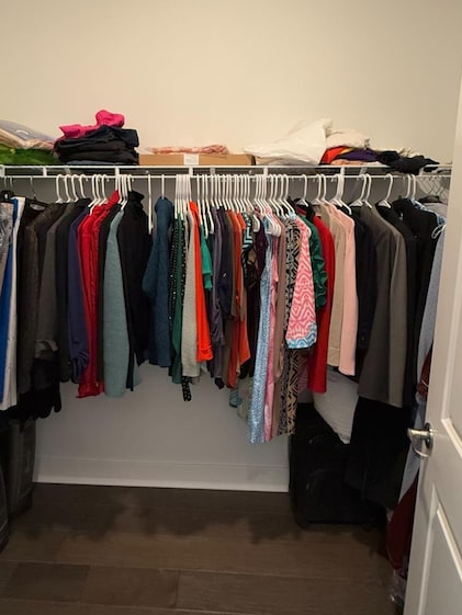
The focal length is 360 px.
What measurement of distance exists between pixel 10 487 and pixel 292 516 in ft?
4.73

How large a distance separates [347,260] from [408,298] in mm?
246

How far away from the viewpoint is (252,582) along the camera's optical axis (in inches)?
66.7

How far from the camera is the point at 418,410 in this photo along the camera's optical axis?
145 centimetres

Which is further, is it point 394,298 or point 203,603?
point 203,603

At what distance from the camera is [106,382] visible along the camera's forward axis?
141cm

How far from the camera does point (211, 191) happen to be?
1.72 m

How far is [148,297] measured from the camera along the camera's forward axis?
57.2 inches

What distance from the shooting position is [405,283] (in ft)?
4.30

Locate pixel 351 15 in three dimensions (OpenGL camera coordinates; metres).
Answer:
(0.57, 1.40, -1.62)

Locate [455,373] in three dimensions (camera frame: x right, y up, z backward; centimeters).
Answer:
(53, -15, -94)

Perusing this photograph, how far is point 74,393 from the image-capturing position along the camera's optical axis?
2027mm

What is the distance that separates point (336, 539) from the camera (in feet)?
6.26

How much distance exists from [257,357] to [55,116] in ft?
5.13

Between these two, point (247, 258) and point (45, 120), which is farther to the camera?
point (45, 120)

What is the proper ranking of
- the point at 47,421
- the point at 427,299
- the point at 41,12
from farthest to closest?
1. the point at 47,421
2. the point at 41,12
3. the point at 427,299

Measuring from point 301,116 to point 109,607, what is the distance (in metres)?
2.34

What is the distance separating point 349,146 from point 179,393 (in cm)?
151

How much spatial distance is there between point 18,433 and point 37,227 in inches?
42.1

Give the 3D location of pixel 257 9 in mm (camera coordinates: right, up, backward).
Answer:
(121, 1437, -1593)

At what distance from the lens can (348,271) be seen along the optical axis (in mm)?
1368

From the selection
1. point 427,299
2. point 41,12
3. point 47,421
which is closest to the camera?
point 427,299
